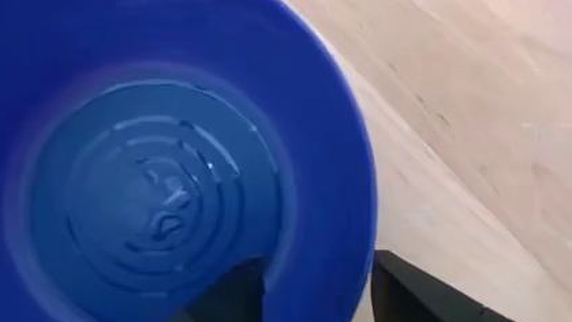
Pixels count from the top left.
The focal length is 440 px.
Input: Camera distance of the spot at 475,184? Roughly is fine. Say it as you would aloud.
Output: fifteen centimetres
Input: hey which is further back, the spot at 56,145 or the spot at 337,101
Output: the spot at 56,145
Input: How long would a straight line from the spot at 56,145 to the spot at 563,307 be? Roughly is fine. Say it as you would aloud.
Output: seventeen centimetres
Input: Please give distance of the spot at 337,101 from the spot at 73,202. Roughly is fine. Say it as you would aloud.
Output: nine centimetres
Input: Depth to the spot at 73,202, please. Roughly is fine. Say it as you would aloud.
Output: thirteen centimetres
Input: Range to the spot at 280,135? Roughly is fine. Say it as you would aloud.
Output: thirteen centimetres
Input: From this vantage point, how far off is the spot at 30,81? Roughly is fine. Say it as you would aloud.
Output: twelve centimetres
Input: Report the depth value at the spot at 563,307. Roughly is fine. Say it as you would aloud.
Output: fourteen centimetres
